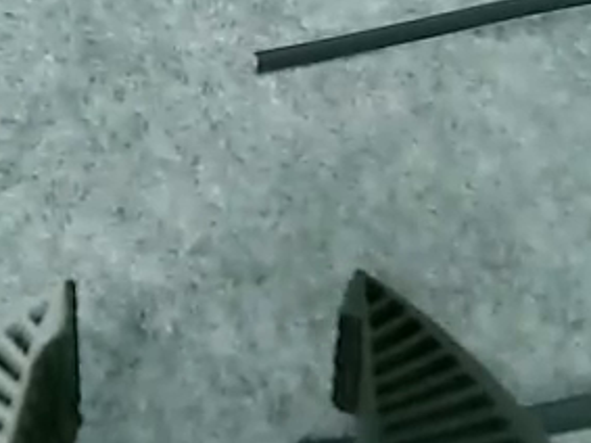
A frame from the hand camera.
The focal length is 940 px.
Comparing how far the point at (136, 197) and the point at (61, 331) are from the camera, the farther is the point at (136, 197).
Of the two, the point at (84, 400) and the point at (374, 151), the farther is the point at (374, 151).
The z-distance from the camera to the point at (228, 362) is 16.1cm.
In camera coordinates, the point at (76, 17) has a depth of 16.7cm.
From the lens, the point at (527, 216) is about 18.8cm away.
